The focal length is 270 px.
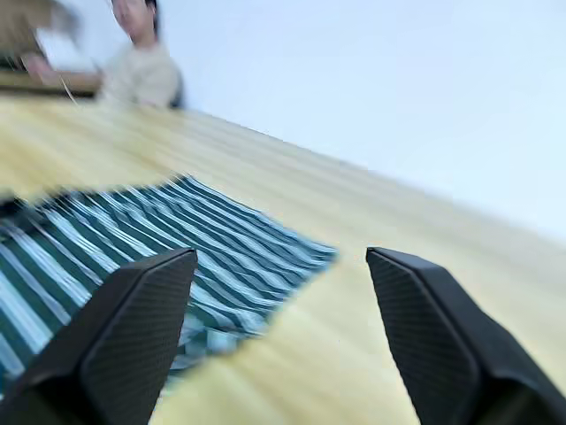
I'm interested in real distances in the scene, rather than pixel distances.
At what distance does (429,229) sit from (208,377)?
1.367 ft

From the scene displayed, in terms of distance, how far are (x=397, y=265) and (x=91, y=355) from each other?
0.253 feet

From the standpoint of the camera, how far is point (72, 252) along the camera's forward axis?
247mm

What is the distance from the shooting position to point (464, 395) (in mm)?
52

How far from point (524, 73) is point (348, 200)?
446 mm

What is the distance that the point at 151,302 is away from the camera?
0.07 meters

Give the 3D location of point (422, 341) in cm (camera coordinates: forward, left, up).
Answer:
(6.6, -3.4, -2.7)

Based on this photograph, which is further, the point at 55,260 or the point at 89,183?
the point at 89,183

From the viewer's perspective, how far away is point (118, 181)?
0.40m

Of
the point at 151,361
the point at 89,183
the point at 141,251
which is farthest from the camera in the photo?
the point at 89,183

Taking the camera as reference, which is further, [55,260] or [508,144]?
[508,144]

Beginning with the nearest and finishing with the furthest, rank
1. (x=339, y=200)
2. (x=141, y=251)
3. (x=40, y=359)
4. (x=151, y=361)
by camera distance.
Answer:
(x=40, y=359) → (x=151, y=361) → (x=141, y=251) → (x=339, y=200)

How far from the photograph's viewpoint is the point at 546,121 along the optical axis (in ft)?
1.76

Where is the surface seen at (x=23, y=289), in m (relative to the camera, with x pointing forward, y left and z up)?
(0.203, 0.198, -0.045)

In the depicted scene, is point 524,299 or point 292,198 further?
point 292,198

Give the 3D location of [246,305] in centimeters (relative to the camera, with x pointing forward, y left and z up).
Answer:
(23.7, 3.2, -6.7)

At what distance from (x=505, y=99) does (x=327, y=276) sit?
59.7 centimetres

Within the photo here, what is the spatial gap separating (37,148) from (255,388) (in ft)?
1.78

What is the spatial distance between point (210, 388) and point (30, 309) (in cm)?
14.2

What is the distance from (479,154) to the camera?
24.55 inches

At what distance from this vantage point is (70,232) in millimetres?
270

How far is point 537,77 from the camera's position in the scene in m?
0.52

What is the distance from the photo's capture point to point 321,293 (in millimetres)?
272
